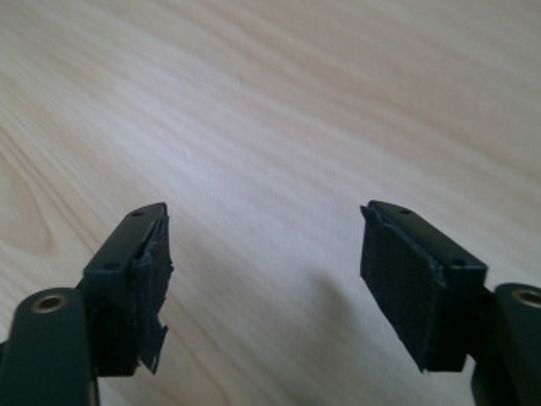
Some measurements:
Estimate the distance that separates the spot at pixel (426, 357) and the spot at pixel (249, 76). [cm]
roughly 12.7 centimetres

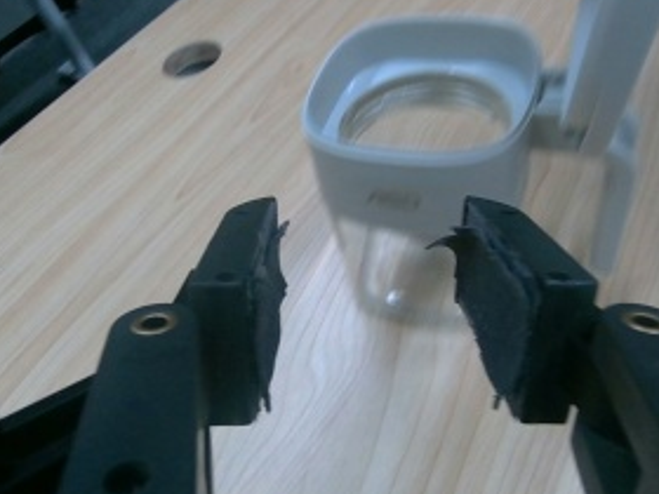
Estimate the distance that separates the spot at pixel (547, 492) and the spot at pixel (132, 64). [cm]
roughly 41.3 centimetres

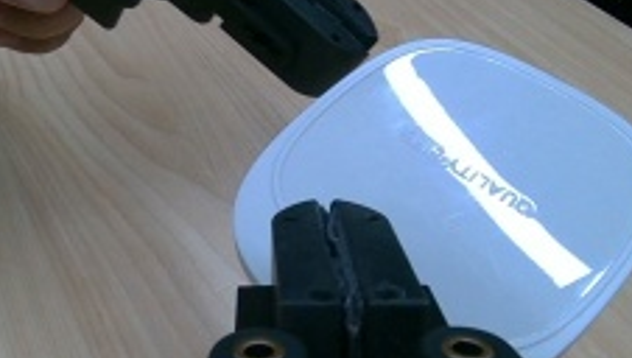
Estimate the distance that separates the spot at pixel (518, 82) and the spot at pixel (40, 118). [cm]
roughly 24.3 centimetres

